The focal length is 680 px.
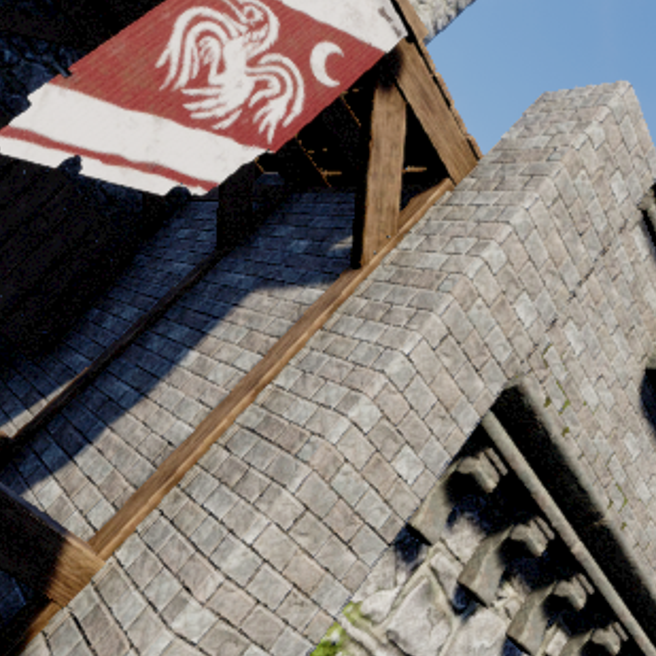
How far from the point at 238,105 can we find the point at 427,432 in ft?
8.29

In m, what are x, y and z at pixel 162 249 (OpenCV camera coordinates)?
(-2.09, -1.04, 9.28)

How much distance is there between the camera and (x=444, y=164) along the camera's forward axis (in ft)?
18.9

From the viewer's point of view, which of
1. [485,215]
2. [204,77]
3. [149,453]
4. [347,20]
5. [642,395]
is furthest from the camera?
[642,395]

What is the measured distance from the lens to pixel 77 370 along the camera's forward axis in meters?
7.70

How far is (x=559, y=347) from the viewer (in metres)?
5.36

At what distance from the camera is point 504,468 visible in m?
5.36

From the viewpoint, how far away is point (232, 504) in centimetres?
439

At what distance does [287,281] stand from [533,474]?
9.09ft

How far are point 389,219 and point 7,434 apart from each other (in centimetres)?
458

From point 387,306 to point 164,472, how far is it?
1940 millimetres

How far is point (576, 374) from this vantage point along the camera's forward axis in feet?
18.2

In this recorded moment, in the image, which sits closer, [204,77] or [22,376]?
[204,77]

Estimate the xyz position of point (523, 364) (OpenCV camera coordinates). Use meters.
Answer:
(1.55, 0.28, 5.18)

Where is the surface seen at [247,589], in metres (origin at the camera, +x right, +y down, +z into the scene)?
(-0.44, 1.51, 4.12)

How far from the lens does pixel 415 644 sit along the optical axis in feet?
18.5

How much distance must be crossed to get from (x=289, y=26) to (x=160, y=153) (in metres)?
1.27

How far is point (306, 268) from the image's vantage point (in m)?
6.30

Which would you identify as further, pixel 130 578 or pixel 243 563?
pixel 130 578

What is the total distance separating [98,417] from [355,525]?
3.03 m

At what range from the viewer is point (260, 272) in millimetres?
6848

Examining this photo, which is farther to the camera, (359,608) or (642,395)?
(642,395)

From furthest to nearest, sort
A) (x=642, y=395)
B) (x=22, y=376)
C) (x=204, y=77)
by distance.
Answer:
(x=22, y=376)
(x=642, y=395)
(x=204, y=77)
